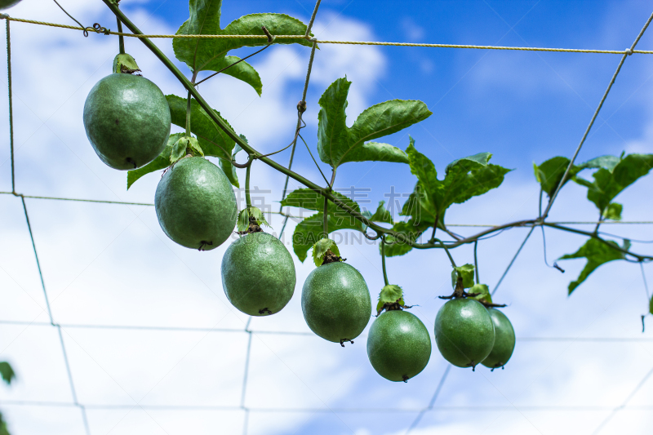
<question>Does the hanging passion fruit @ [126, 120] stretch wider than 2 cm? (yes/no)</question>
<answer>yes</answer>
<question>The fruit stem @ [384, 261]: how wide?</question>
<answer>0.3 cm</answer>
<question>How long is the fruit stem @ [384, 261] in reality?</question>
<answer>4.1 cm</answer>
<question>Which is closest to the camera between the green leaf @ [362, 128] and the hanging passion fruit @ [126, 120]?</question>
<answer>the hanging passion fruit</answer>
